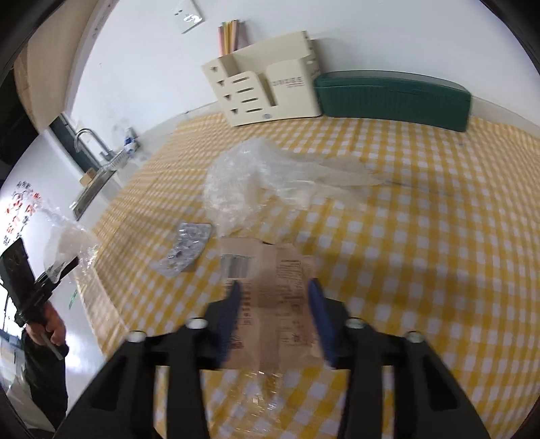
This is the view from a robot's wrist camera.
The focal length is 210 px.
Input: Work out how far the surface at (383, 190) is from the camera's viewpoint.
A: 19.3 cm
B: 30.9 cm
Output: A: 19.3 cm
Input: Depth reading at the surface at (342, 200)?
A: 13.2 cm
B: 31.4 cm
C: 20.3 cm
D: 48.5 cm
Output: C: 20.3 cm
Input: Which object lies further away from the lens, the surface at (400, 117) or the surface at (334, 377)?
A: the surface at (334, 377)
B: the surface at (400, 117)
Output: B: the surface at (400, 117)
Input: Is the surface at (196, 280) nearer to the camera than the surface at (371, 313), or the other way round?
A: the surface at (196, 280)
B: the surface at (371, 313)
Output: B: the surface at (371, 313)
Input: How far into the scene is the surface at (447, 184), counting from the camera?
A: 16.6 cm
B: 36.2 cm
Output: A: 16.6 cm
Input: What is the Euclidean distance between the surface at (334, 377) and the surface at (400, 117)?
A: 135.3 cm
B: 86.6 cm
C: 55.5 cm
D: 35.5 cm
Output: D: 35.5 cm
